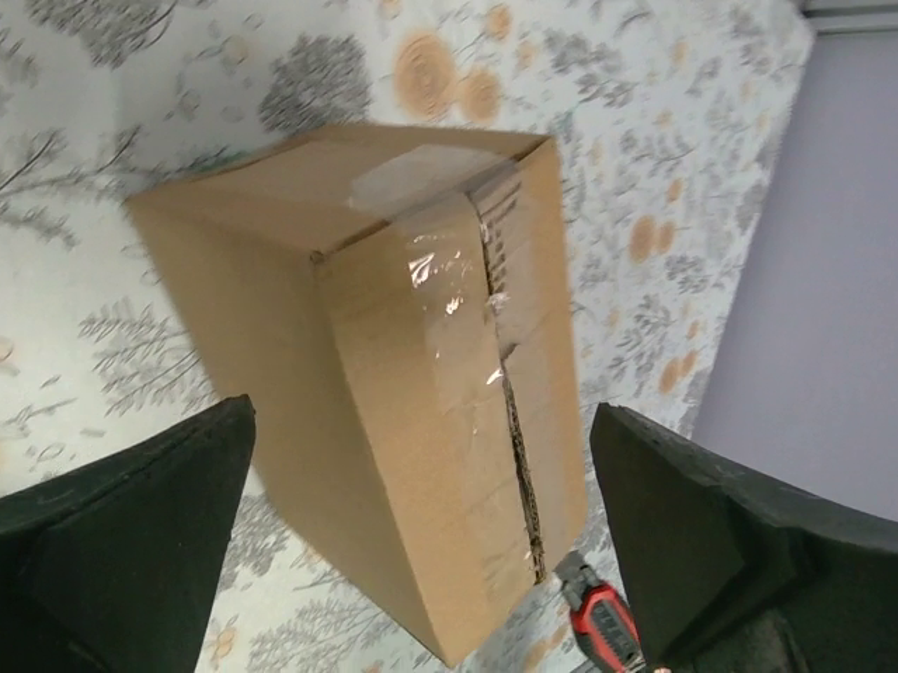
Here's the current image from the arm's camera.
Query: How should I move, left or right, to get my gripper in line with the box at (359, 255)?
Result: left
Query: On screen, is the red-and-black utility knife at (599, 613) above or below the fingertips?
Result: below
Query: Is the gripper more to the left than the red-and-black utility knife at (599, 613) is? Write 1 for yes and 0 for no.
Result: 1
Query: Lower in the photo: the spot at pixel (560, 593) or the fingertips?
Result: the spot at pixel (560, 593)
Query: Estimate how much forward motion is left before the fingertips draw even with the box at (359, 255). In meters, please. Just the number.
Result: 0.02
